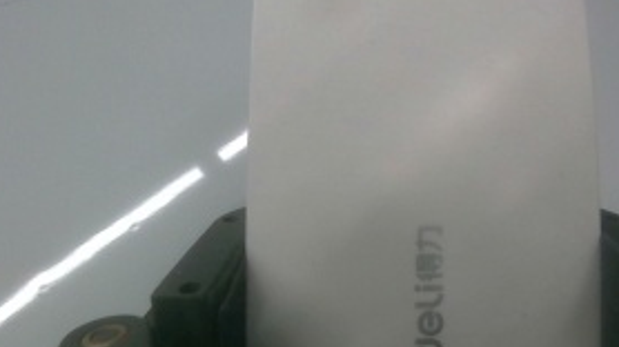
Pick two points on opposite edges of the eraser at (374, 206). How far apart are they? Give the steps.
Real size ≈ 6.0 cm
Edge pixels: (248, 206), (597, 206)
Size in the image = 597 - 248 = 349 px
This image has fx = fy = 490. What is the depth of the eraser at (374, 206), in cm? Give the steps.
Depth = focal length * real size / size in the image = 490 * 6.0 / 349 = 8.4 cm
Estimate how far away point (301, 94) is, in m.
0.083
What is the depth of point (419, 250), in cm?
8.1
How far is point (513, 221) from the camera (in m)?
0.081
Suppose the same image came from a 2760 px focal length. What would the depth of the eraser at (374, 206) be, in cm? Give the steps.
Depth = focal length * real size / size in the image = 2760 * 6.0 / 349 = 47.4 cm
